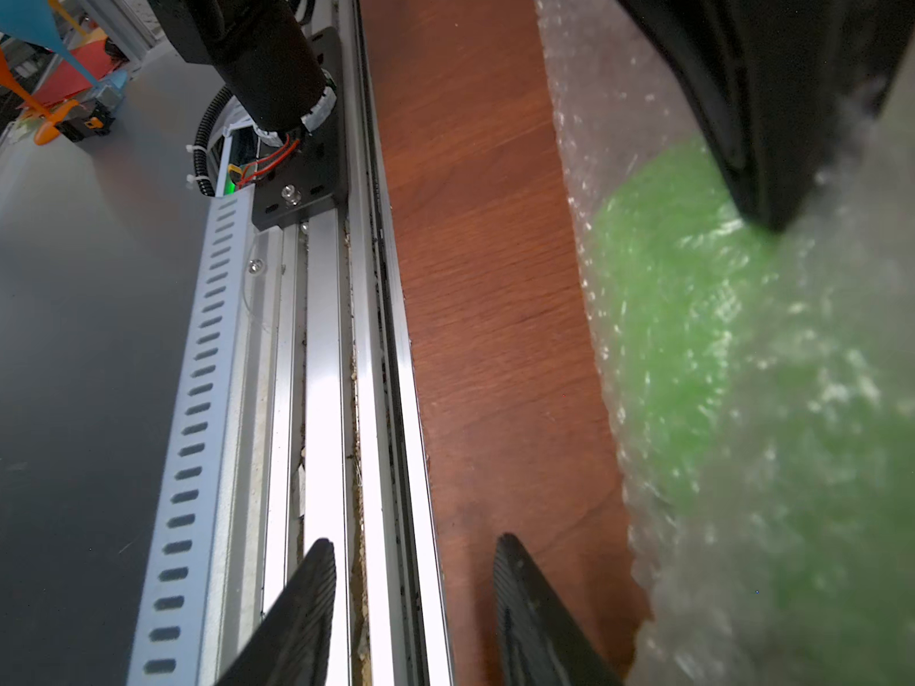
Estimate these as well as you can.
Before approaching the bubble wrap at (795, 355), the arm must first move 6 centimetres to the right and 6 centimetres up.
